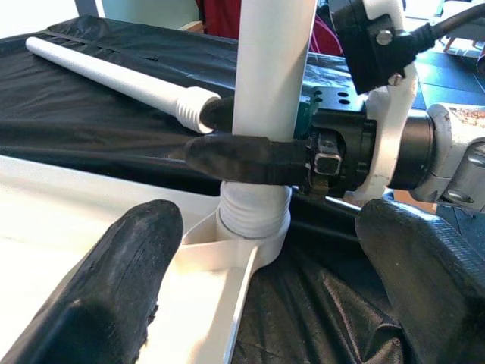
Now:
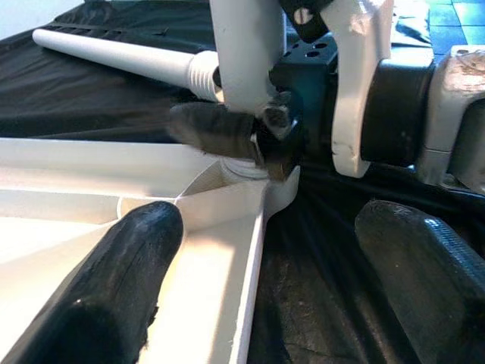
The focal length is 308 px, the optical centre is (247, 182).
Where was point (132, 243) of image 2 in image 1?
on the gripper
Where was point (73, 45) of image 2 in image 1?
[69, 60]
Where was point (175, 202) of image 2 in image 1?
hidden
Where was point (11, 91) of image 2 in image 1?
[0, 94]
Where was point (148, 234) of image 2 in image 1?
on the gripper
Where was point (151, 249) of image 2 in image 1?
on the gripper
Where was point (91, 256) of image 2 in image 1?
on the gripper
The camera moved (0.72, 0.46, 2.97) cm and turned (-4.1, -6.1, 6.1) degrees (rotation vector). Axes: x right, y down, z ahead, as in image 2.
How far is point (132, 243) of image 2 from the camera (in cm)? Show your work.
Match in image 1: it moves with the camera, so can't triangulate
Estimated depth ~ 7.0 cm
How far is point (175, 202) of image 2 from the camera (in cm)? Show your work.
Match in image 1: hidden, so can't triangulate
Estimated depth ~ 15.7 cm
